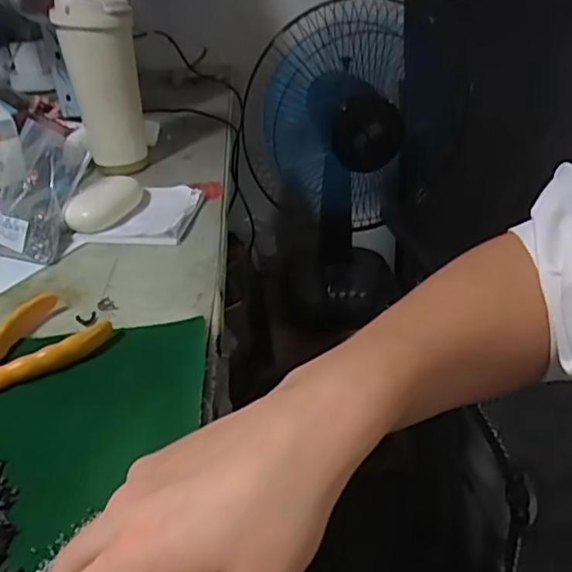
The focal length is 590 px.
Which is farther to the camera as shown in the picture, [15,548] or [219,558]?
[15,548]

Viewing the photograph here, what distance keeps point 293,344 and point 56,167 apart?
52.2 centimetres

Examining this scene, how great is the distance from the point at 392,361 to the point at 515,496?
25.60 inches

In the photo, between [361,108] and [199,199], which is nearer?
[199,199]

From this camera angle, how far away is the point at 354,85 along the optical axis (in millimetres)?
828

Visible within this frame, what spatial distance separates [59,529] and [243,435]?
142 millimetres

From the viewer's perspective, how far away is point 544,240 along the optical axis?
0.31 metres

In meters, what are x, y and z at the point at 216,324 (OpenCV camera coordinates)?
(-0.054, 0.029, 0.454)

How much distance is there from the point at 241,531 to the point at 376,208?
861 millimetres

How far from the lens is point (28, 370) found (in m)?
0.40

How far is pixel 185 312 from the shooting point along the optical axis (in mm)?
471

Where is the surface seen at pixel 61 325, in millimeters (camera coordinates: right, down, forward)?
(-175, 31, 461)

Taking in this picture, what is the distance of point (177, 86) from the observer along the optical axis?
1.13 meters

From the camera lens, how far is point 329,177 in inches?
38.25

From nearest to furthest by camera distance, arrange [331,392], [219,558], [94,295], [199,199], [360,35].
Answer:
[219,558]
[331,392]
[94,295]
[199,199]
[360,35]

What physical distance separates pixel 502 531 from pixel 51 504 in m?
0.92

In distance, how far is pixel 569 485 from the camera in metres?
0.82

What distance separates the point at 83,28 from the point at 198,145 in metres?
0.21

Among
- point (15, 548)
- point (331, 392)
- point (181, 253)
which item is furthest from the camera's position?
point (181, 253)

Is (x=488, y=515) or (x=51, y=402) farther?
(x=488, y=515)

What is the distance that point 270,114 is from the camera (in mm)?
830

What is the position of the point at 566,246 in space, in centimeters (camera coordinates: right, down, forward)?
(14.3, -2.0, 30.2)

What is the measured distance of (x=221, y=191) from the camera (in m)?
0.68
